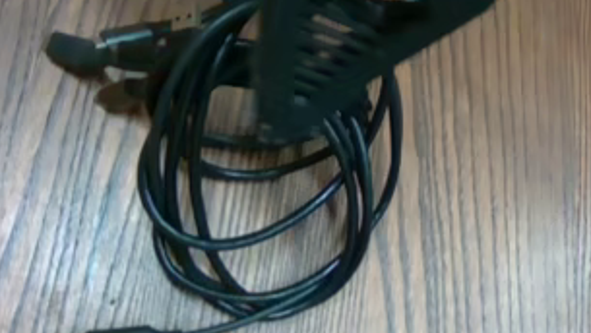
### camera to the spot at column 113, row 22 distance pls
a. 32 centimeters
b. 48 centimeters
a.

### Does the spot at column 119, row 130 lie beyond 21 centimeters of the camera?
a. Yes
b. No
a.

### Estimate the distance between the camera and the spot at column 254, row 332.
a. 57 centimeters
b. 29 centimeters
c. 113 centimeters
d. 222 centimeters
b.

### Please tell me the depth of the spot at column 466, row 266 as seen from the camera.
a. 32 centimeters
b. 19 centimeters
c. 55 centimeters
a.

### Is the spot at column 216, row 229 in excess of 20 centimeters from the lens?
a. No
b. Yes
b.

### Distance from the spot at column 254, row 332 to the spot at column 466, row 266?
a. 3 centimeters
b. 11 centimeters
c. 2 centimeters
d. 6 centimeters
b.

### What's the 3D distance the spot at column 119, row 130 to the spot at column 124, row 215? Round it.
4 centimeters

